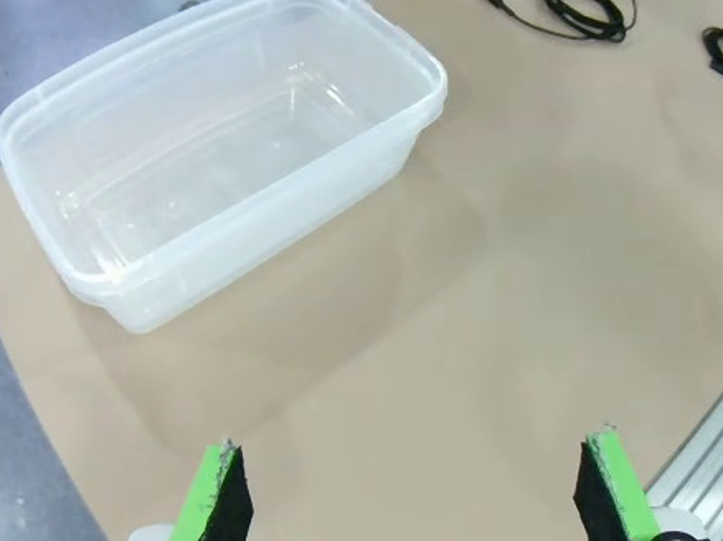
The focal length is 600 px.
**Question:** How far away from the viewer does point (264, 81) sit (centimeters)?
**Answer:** 57.6

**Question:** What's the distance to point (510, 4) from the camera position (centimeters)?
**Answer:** 72.9

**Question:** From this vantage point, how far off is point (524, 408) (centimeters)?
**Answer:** 45.4

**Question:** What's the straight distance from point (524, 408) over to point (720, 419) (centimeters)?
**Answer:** 35.9

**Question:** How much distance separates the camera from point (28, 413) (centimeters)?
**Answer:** 127.3

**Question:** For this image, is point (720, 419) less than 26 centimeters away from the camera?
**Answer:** no

